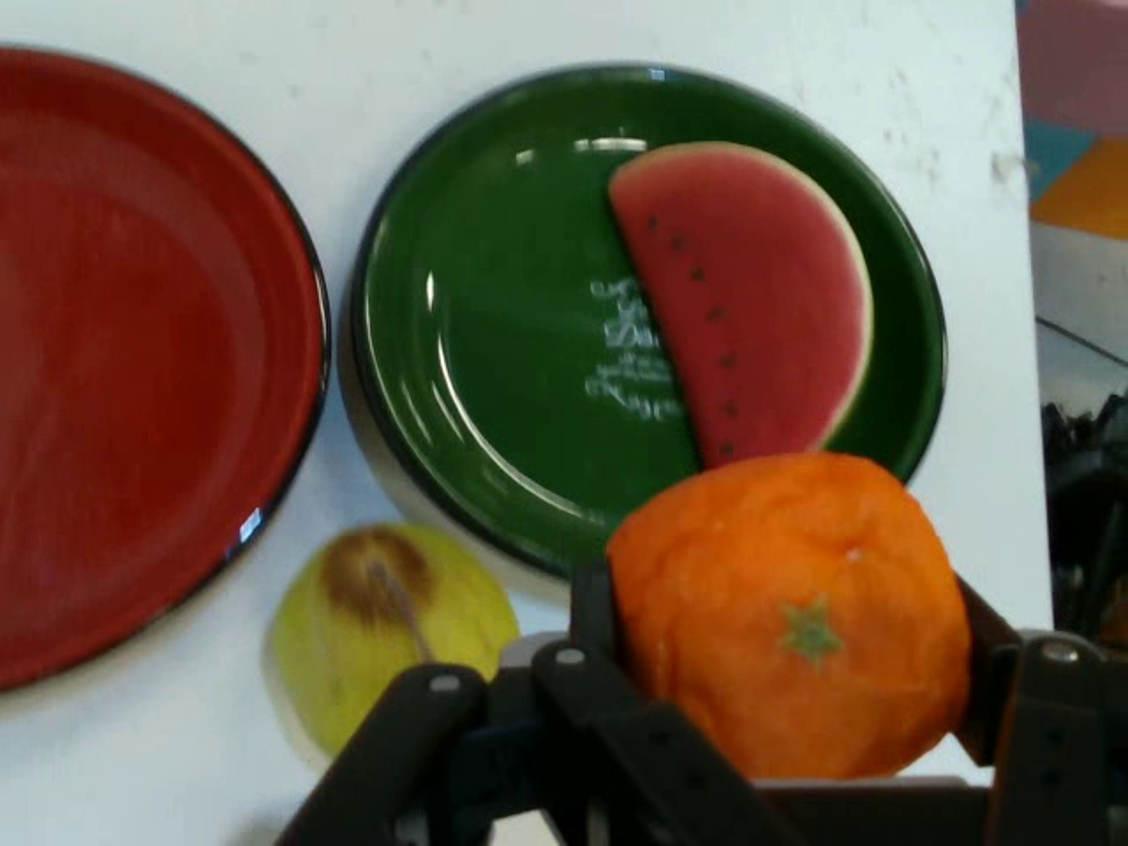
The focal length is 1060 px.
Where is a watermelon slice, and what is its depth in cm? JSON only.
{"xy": [746, 256], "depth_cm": 40.1}
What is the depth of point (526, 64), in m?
0.465
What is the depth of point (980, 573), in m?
0.408
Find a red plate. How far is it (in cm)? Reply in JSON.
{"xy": [166, 326], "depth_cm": 39.4}
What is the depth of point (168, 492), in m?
0.372
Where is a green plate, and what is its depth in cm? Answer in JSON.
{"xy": [519, 383], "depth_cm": 40.9}
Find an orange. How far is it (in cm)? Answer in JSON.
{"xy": [788, 598], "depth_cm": 14.9}
